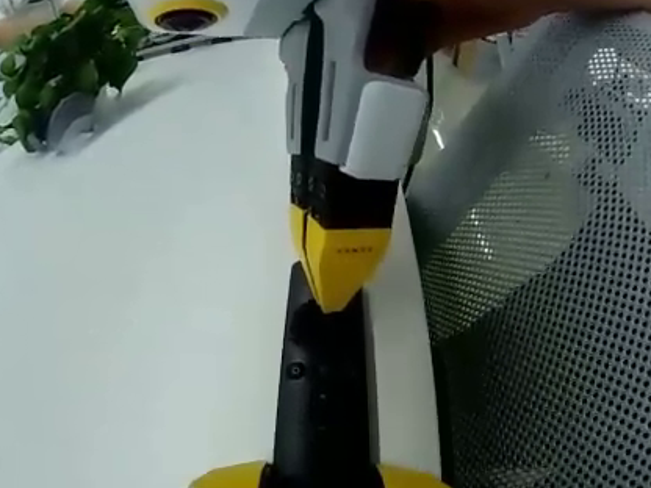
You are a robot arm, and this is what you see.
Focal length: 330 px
Input: From the camera's point of view, how much farther is pixel 288,276 than pixel 172,466, in mm? No need to be exact.
Output: 82 mm more distance.
Input: What's the distance between pixel 147,426 and pixel 151,277, in mm? No need to be exact.
Output: Best guess: 99 mm.
Input: As seen in the photo, which lies farther from the camera: pixel 399,69 or pixel 147,426?
Output: Pixel 147,426 lies farther out.
